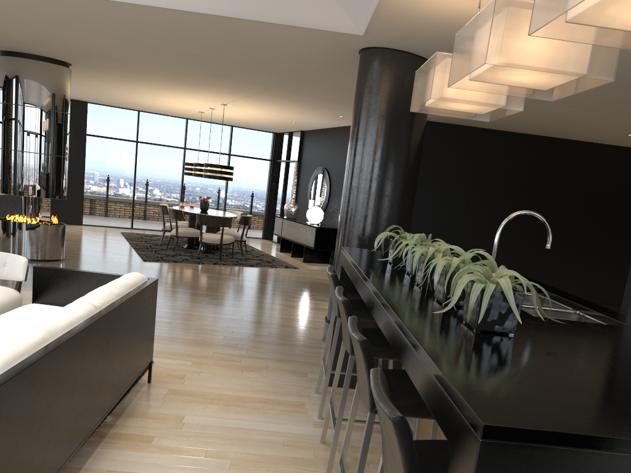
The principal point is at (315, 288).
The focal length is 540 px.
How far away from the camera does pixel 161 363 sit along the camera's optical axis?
422 centimetres

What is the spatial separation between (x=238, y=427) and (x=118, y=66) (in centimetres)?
583

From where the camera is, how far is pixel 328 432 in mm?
3373

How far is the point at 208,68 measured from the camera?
21.7ft

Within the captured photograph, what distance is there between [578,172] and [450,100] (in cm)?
681

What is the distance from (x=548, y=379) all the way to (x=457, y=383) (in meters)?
0.28

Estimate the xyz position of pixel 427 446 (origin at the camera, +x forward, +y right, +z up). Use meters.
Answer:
(1.68, 0.34, -0.49)

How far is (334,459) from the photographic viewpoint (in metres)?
3.04

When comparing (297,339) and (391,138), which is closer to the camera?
(391,138)

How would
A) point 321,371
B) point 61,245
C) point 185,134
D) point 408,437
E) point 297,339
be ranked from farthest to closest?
point 185,134 → point 61,245 → point 297,339 → point 321,371 → point 408,437

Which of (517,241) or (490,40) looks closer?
(490,40)

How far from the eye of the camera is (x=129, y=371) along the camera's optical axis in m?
3.21

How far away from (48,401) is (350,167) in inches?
140

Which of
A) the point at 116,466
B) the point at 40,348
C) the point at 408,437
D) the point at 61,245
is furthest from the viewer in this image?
the point at 61,245

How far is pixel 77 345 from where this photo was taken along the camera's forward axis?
232 cm

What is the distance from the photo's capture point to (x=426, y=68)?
3259mm

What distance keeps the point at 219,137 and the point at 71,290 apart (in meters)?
10.4

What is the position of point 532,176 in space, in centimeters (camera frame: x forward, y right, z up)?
(884, 353, 182)

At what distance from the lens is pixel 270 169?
14.0 meters

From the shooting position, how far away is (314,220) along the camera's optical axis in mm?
10706

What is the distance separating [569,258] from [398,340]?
8327 millimetres

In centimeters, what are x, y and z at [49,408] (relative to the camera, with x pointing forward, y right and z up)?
(210, -103, -46)

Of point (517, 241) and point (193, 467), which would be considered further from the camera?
point (517, 241)
